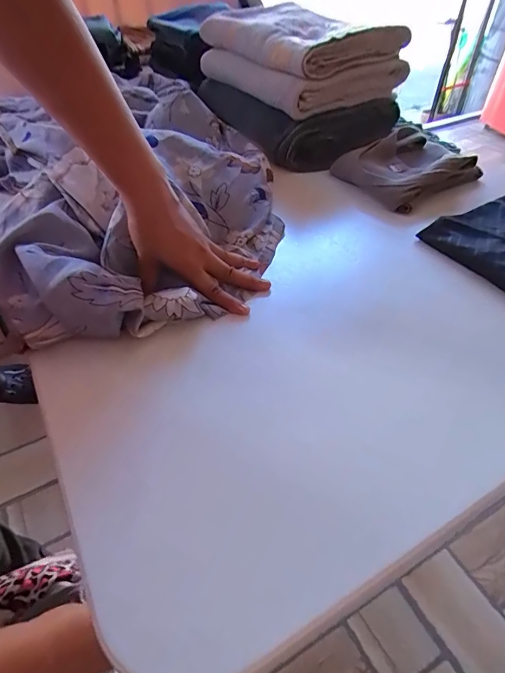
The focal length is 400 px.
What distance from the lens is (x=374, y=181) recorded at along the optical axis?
1.955 feet

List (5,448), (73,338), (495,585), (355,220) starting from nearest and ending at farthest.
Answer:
(73,338)
(355,220)
(495,585)
(5,448)

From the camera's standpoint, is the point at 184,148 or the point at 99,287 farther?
the point at 184,148

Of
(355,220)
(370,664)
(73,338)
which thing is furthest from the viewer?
(370,664)

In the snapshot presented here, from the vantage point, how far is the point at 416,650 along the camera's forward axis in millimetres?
812

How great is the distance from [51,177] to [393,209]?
1.489 ft

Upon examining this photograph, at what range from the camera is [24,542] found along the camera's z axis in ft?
2.717

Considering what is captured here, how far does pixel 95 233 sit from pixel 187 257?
0.354ft

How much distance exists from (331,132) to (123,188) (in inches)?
17.07

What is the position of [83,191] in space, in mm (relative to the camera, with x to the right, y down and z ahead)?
(-188, -162, 450)

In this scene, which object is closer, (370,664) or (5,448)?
(370,664)

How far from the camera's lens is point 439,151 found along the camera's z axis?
0.633 m

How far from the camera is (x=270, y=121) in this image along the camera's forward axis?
2.301 ft

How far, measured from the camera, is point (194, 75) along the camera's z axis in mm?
849

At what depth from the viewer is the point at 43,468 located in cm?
108.3

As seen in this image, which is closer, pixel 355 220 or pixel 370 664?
pixel 355 220

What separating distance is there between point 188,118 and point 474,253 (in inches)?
18.79

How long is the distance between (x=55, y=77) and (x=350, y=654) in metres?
1.042

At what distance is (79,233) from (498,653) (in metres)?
1.084

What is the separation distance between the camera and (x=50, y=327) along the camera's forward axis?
1.257 feet

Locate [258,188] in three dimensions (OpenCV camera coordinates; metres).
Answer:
(0.008, -0.202, 0.551)

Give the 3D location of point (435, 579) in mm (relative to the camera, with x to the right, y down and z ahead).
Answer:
(409, 546, 908)

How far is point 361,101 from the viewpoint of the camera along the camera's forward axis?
675 millimetres
